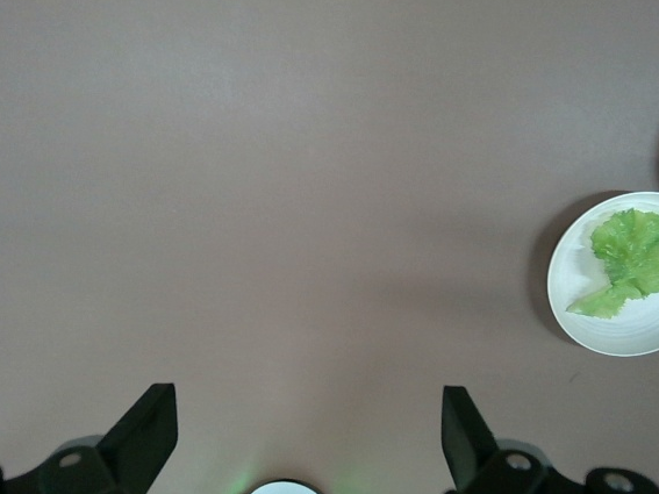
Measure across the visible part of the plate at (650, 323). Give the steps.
Actual size ≈ 21.8 cm
Opposite edges: (626, 194), (626, 355)
Size in the image = 355 - 194 = 161 px
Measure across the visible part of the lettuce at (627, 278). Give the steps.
Actual size ≈ 14.3 cm
Opposite edges: (615, 316), (649, 212)
Size in the image = √((649 - 615)² + (316 - 212)²) = 109 px
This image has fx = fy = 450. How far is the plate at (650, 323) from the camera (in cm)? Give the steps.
Depth = focal length × actual size / size in the image = 450 × 21.8 / 161 = 60.9 cm
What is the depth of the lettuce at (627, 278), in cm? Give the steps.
Depth = focal length × actual size / size in the image = 450 × 14.3 / 109 = 59.0 cm
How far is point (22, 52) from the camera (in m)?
0.584
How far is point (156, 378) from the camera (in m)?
0.672
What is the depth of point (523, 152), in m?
0.585
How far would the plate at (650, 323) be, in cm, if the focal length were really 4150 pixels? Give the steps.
Depth = focal length × actual size / size in the image = 4150 × 21.8 / 161 = 561.9 cm
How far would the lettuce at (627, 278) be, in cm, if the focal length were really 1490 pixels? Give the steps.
Depth = focal length × actual size / size in the image = 1490 × 14.3 / 109 = 195.5 cm
